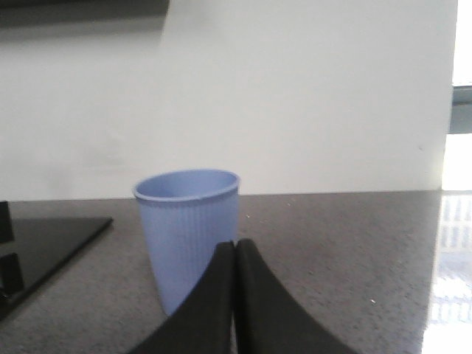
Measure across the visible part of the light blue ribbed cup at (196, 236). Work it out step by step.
Actual size ≈ 6.9 cm
Opposite edges: (148, 248), (237, 226)
Apparent size = √((237 - 148)² + (248 - 226)²) = 92 px
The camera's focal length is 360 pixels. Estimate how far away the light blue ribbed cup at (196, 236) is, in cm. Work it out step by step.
Distance = focal length · actual size / apparent size = 360 · 6.9 / 92 = 27.0 cm
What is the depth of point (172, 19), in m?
0.540
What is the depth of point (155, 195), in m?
0.305
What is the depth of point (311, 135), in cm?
56.4
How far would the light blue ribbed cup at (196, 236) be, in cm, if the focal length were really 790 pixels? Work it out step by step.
Distance = focal length · actual size / apparent size = 790 · 6.9 / 92 = 59.2 cm
